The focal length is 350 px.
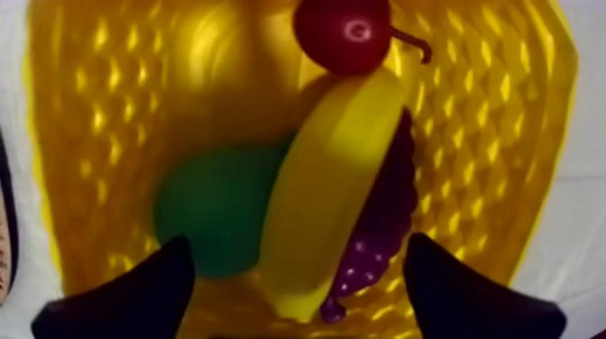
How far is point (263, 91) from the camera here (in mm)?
176

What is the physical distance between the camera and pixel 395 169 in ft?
0.560

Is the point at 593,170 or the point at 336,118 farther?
the point at 593,170

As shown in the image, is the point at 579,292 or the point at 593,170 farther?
the point at 579,292

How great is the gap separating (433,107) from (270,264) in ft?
0.386

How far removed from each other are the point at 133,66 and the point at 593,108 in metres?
0.326

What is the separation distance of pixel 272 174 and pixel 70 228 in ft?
0.271

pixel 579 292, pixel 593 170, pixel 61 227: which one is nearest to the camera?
pixel 61 227

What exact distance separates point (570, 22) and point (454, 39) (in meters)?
0.141

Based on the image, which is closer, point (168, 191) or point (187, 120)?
point (168, 191)

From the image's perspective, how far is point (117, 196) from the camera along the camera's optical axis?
0.119 meters

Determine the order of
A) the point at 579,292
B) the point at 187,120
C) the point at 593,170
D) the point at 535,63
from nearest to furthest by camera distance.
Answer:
the point at 535,63, the point at 187,120, the point at 593,170, the point at 579,292

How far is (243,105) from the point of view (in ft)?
0.579

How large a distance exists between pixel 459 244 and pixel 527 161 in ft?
0.193

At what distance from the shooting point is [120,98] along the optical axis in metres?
0.110

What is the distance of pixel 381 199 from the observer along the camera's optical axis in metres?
0.165

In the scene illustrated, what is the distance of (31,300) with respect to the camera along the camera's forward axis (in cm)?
20.1

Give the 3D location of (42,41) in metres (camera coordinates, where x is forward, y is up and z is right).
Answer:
(0.062, 0.032, -0.066)

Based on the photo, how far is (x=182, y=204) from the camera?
0.140 metres

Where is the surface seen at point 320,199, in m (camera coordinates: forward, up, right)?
(0.122, -0.010, 0.003)

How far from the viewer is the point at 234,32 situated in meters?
0.163

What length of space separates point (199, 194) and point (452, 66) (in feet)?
0.440

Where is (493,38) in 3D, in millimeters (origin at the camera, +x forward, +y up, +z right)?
(129, 58, 78)
